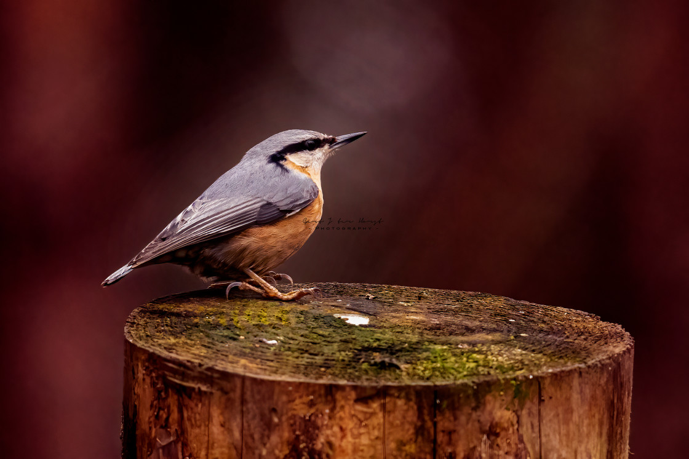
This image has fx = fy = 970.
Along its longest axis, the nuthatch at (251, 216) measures 15 cm.
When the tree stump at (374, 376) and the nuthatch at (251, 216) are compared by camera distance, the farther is the nuthatch.
